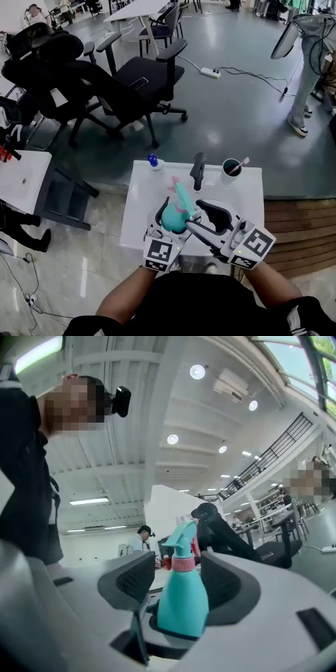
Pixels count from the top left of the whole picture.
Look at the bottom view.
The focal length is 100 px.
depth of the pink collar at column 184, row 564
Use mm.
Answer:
113 millimeters
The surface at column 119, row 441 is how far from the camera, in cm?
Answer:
153.8 centimeters
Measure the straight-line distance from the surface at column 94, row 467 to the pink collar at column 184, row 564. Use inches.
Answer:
99.8 inches
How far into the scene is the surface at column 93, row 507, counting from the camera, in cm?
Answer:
347.3 centimeters
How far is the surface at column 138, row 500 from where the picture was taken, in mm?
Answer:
3814 millimeters
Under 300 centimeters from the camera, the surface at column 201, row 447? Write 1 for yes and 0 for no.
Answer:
0
